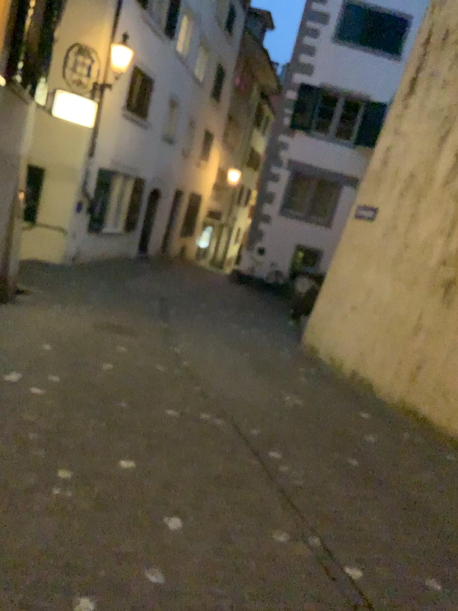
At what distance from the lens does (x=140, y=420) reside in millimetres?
4020

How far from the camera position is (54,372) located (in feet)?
15.1

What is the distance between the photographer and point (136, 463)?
10.5ft

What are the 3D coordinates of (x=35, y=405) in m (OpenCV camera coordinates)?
(-1.38, 0.77, 3.69)

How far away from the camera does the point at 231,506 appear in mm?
2957

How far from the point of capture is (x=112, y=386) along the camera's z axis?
4.68 metres

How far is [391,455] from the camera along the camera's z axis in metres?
4.50

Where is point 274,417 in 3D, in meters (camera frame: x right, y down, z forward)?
(0.44, 1.15, 4.97)

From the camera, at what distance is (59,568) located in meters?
2.05

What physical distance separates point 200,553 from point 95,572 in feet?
1.72

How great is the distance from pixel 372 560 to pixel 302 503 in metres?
0.59

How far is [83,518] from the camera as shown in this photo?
2.44 m

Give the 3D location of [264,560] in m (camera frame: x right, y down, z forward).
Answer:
(0.18, 1.26, 2.48)

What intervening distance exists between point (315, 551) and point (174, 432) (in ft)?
5.12

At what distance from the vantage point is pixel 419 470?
14.1 ft
